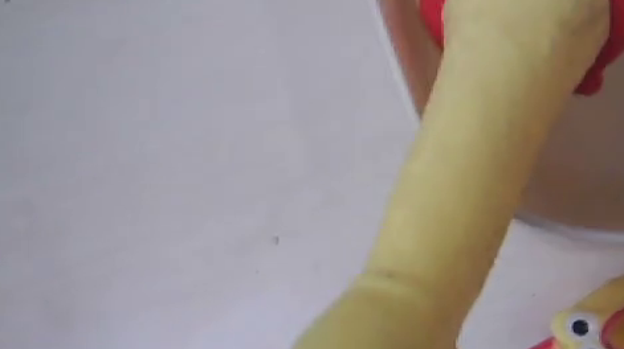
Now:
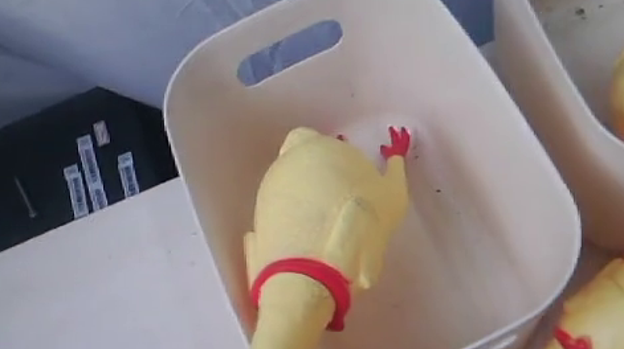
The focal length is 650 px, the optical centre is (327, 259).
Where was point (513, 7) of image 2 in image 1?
out of view
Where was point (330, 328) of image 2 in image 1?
[580, 87]
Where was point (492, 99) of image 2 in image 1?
out of view
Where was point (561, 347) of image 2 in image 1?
out of view
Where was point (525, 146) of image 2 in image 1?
out of view
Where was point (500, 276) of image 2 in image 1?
out of view
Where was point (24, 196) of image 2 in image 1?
out of view
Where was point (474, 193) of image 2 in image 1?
out of view
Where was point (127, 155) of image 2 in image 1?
out of view
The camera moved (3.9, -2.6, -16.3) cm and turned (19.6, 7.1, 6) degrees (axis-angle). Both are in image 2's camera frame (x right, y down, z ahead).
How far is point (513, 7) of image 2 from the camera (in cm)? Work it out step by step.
Match in image 1: out of view, so can't triangulate
Depth by eye ≈ 40.3 cm
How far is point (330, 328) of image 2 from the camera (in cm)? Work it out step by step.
Match in image 1: (580, 87)
Lens distortion: small
Without the rotation = (580, 87) rotated by (-19.6, -7.1, -6) degrees = (477, 296)
Shift in x = 477 - 330 = 147 px
Pixels from centre = 477 - 327 = 150 px
Depth = (focal length · move right - pixels from centre · move ahead) / shift = (650 · 3.9 - 150 · (-16.3)) / 147 = (2535 - (-2445)) / 147 = 4980 / 147 = 33.9 cm
